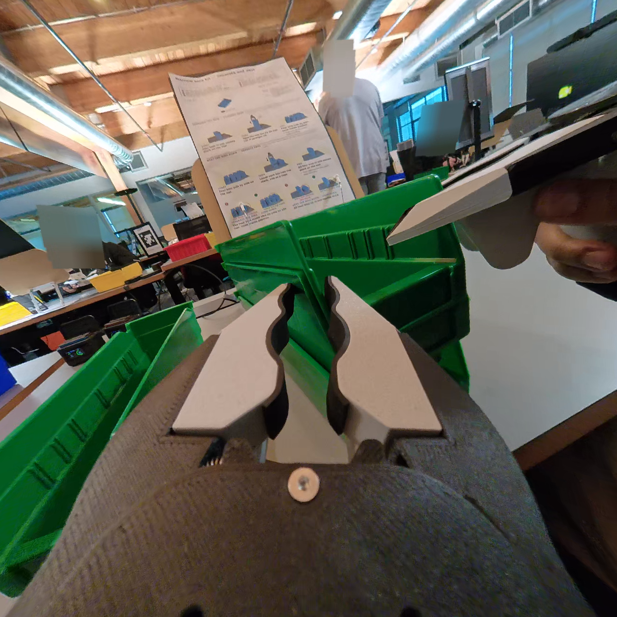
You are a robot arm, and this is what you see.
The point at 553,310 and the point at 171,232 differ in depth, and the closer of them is the point at 553,310.
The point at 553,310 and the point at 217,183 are 0.591 m apart.
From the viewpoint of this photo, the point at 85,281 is 2.022 m away.
